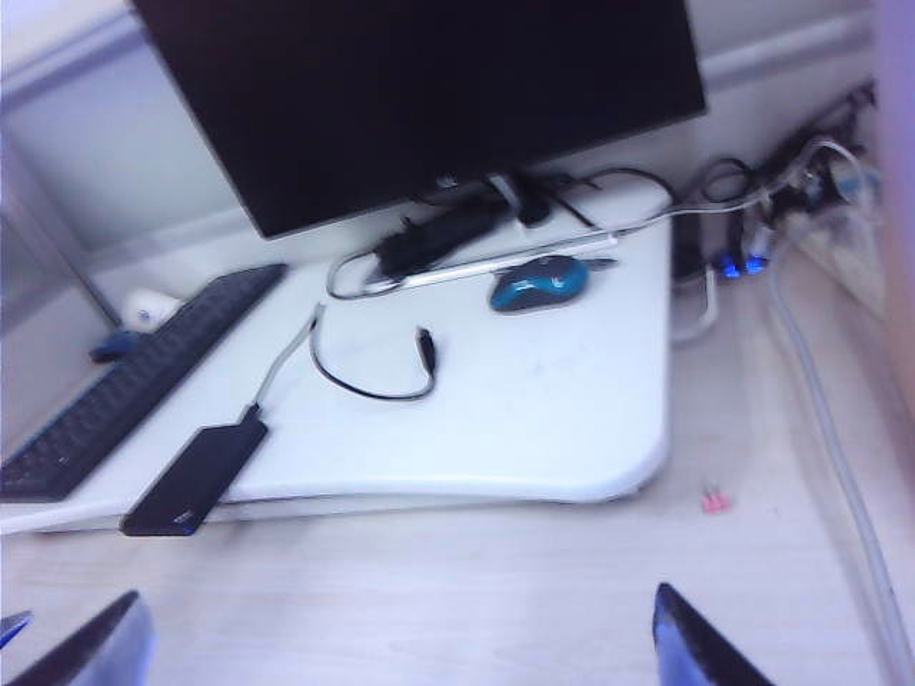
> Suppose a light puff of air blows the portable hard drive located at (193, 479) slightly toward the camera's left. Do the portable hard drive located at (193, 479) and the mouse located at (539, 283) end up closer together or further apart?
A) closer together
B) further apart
B
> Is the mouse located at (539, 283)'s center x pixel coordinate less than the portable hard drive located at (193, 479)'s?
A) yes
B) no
B
